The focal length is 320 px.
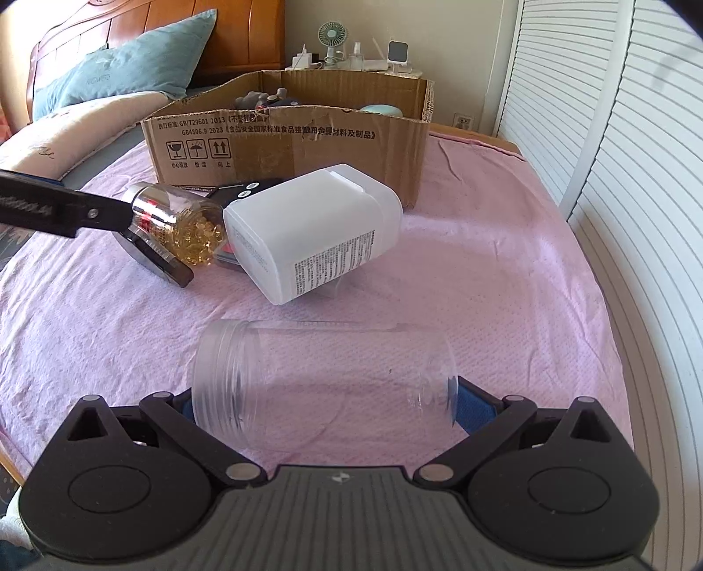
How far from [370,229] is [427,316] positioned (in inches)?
2.34

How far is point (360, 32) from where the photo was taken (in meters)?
0.921

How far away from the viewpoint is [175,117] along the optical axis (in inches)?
8.59

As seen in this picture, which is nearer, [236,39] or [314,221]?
[314,221]

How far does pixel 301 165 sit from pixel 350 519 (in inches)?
9.49

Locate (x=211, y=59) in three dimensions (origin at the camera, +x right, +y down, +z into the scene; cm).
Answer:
(-48.5, -90.9, 89.9)

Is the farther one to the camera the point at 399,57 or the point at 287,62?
the point at 287,62

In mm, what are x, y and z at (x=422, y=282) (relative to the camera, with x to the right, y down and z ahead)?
(51, -13, 201)

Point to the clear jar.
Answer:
(320,382)

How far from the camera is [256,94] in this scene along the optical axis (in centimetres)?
32.0

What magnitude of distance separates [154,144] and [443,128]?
375mm

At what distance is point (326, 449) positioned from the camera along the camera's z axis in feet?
0.394

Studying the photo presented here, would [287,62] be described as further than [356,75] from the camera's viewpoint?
Yes

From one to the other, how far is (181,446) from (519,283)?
0.218 meters

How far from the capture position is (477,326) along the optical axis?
178 mm

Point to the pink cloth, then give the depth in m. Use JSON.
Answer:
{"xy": [483, 272], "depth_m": 0.208}

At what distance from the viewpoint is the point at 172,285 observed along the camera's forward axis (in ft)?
0.636

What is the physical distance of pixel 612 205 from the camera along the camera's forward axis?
37.5 cm

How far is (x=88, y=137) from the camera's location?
0.547 meters
